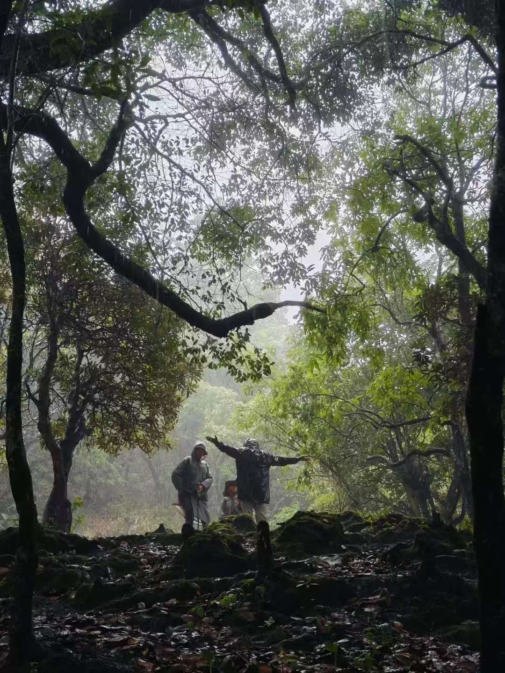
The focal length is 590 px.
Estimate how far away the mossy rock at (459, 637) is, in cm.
423.0
